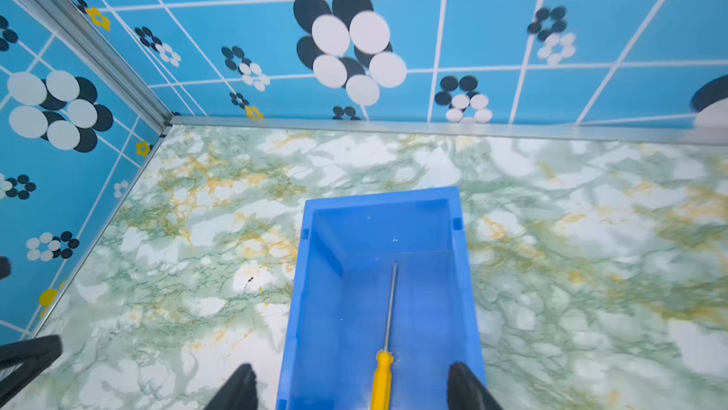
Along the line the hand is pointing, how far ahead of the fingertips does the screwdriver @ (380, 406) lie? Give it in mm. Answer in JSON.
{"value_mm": 123}
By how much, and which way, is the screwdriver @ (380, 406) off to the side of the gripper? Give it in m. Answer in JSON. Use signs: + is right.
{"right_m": 0.042}
